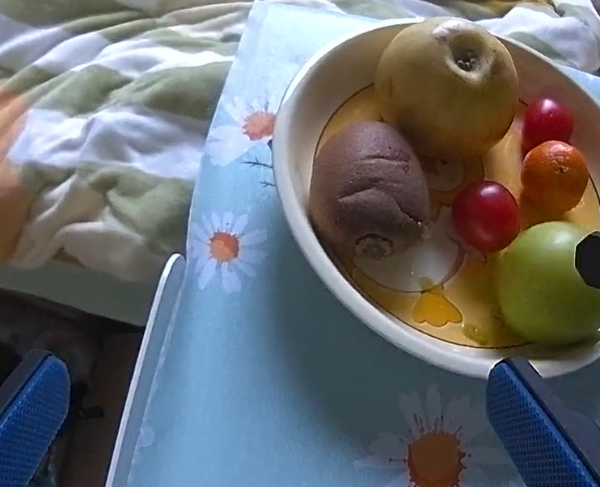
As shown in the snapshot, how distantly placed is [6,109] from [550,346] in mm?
561

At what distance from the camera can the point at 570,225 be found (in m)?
0.184

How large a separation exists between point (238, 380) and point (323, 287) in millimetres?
55

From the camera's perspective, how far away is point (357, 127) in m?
0.214

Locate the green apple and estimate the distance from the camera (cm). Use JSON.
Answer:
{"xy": [549, 283], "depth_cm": 17.9}

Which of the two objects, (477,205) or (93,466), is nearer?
(477,205)

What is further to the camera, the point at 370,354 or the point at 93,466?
the point at 93,466

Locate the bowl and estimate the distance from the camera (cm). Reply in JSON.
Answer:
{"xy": [286, 141], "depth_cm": 20.9}

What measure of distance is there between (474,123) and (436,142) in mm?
20

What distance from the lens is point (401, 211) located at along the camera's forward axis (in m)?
0.196

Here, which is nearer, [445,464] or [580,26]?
[445,464]

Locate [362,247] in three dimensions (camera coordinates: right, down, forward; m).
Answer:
(0.025, 0.002, 0.197)

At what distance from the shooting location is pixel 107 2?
21.60 inches

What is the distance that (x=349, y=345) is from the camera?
0.208m

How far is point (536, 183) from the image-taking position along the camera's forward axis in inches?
8.83

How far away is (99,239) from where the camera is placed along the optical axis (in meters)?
0.431

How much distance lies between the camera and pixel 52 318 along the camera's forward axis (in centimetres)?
62.5

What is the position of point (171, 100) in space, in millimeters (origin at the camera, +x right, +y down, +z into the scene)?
(-122, -137, 453)

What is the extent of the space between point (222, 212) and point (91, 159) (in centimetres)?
27.9

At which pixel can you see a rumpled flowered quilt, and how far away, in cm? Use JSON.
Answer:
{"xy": [1, 44], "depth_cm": 50.6}
